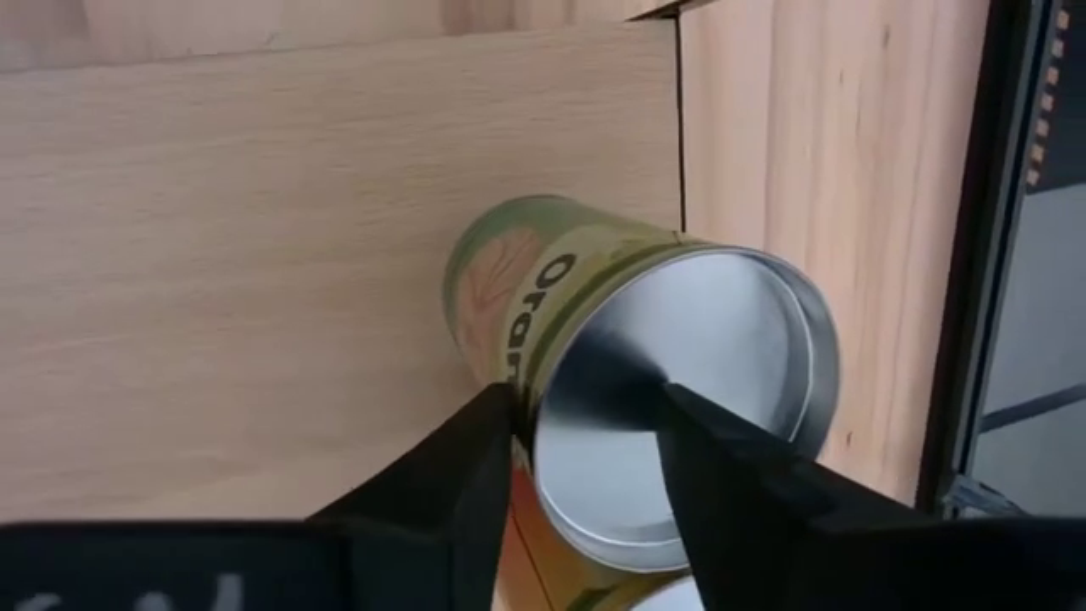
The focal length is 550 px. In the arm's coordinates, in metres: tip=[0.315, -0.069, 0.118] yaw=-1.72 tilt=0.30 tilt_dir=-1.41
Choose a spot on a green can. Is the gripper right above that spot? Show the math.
Green can: pixel (604, 306)
Where the gripper would land: (592, 403)
Error right in the picture ≈ -0.002 m
Error up in the picture ≈ 0.022 m
Picture right, in the arm's axes = (cos(yaw), sin(yaw)) = (cos(-1.72), sin(-1.72)) = (-0.149, -0.989)
Picture up, in the arm's axes = (-sin(yaw), cos(yaw)) = (0.989, -0.149)
Move = error right × picture right + error up × picture up = -0.002 × (-0.149, -0.989) + 0.022 × (0.989, -0.149) = (0.022, -0.001) m
Goal = tip + move = (0.315, -0.069) + (0.022, -0.001) = (0.337, -0.070) m
Distance to move = √(0.022² + (-0.001)²) = 0.022 m
Lined up (within 0.02 m)? 0.022 ≥ 0.02, so no
